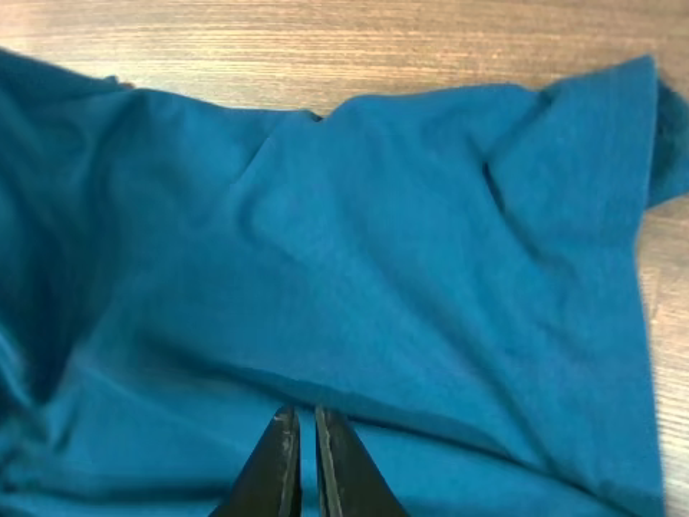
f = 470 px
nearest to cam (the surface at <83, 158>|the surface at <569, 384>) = surface at <569, 384>
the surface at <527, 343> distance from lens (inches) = 11.2
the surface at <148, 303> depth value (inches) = 13.1
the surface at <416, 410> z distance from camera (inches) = 11.7
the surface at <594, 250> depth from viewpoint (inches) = 10.9
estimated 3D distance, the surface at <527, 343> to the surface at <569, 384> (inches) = 1.3
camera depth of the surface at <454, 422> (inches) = 11.5
